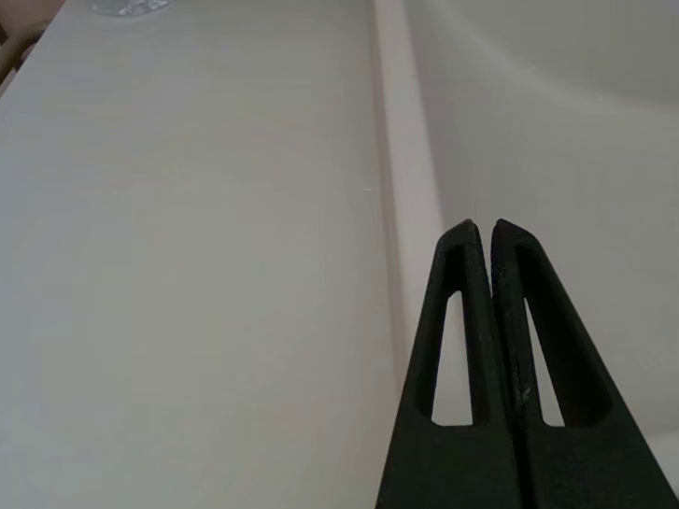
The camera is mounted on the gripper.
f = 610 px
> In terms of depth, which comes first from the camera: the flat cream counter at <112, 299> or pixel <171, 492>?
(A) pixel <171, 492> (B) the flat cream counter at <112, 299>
A
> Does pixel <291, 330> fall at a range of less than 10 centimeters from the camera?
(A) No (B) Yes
A
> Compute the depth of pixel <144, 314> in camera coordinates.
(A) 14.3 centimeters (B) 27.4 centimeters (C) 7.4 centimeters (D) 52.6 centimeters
B
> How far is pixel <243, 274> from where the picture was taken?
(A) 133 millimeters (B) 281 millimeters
B
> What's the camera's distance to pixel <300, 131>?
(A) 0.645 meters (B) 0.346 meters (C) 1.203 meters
B
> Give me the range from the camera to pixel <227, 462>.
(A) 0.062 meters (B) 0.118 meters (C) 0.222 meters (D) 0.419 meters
C
